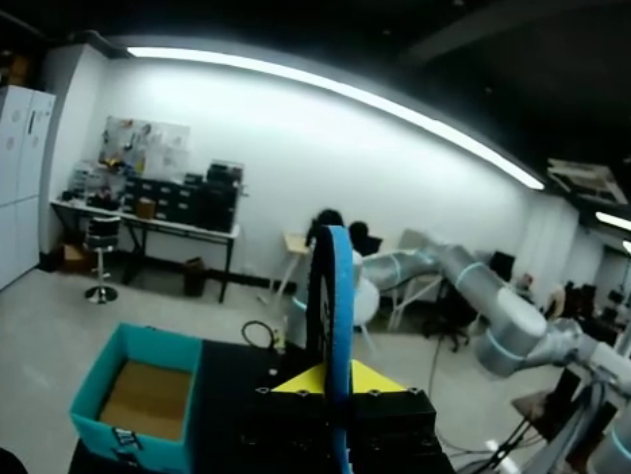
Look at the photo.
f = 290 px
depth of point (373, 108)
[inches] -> It's about 128.0 inches away.
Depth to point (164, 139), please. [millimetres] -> Looks like 2810 millimetres.
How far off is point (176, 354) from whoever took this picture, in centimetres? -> 77.1 centimetres.
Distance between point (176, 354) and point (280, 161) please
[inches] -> 106.8 inches
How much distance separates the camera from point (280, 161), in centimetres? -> Looks like 318.9 centimetres.
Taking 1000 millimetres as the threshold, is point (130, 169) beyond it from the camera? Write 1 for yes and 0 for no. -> 1
